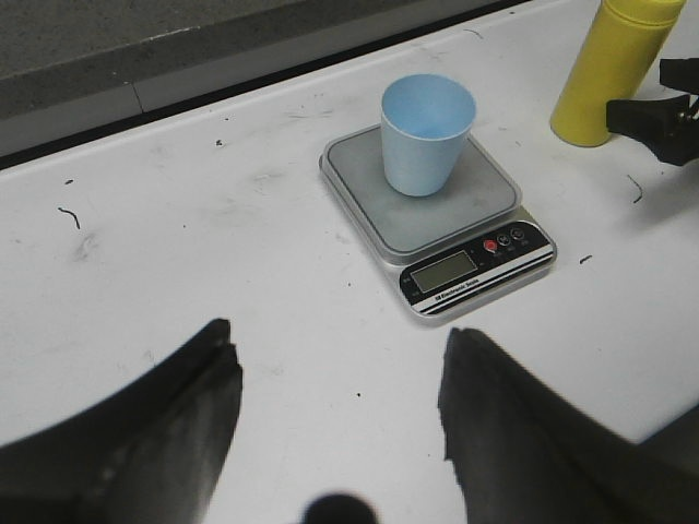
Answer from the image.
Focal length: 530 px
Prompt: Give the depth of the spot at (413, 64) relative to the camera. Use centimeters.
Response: 63.8

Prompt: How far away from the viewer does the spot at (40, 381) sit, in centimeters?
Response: 40.6

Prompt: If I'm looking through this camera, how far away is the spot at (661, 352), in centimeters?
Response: 43.0

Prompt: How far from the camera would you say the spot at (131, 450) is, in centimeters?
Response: 6.9

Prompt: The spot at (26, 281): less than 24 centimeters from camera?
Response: nope

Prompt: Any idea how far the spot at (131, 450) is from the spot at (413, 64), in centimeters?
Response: 62.3

